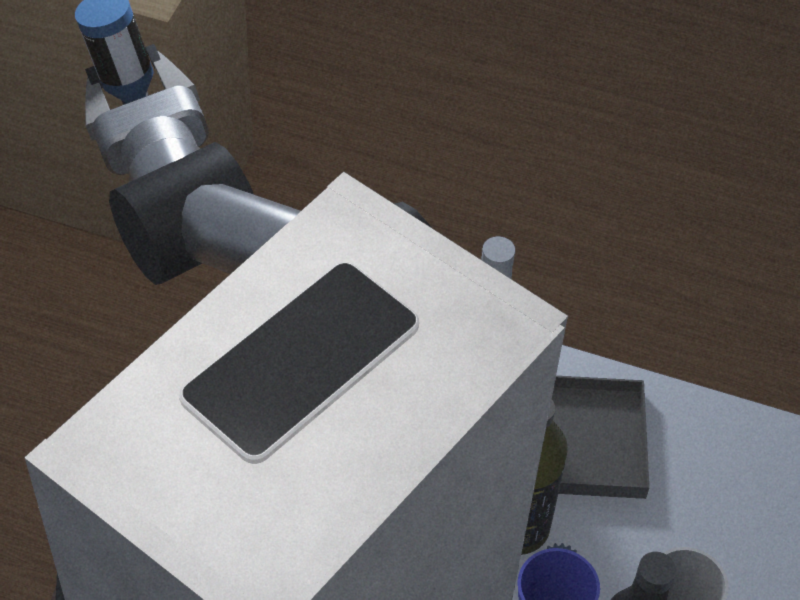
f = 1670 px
> What's the camera depth reading for the tray seen at (603, 436)?
Approx. 1.69 m
> What's the camera depth reading for pixel (214, 167)?
Approx. 1.59 m
> What's the camera depth reading for the bottle seen at (115, 48)?
Approx. 1.75 m
